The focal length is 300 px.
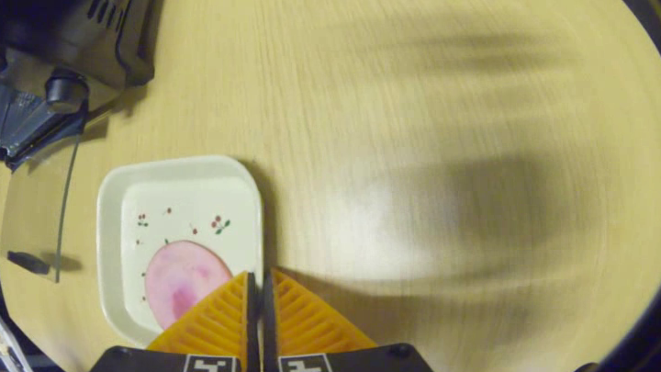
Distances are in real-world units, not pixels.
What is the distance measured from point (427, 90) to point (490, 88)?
0.120 ft

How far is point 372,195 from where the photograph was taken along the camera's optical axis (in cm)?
14.3

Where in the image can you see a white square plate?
(179, 183)

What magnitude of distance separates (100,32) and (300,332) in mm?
255

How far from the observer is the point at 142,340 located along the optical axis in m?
0.151

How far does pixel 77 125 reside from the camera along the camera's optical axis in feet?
0.656

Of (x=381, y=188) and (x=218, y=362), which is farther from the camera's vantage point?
(x=381, y=188)

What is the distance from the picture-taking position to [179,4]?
0.205 meters

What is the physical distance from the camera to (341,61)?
15.4 centimetres

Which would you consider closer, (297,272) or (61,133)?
(297,272)

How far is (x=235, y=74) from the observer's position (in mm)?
173

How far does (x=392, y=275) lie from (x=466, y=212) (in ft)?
0.157

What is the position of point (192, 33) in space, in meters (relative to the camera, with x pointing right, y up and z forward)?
(-0.107, 0.143, 0.192)

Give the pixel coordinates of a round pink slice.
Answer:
(182, 279)

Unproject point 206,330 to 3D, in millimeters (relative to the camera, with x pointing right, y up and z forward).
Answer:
(-41, -62, 90)

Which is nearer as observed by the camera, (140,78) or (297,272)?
(297,272)

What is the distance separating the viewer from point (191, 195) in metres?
0.169

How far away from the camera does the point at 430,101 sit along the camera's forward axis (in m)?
0.139

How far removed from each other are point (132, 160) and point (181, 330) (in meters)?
0.171
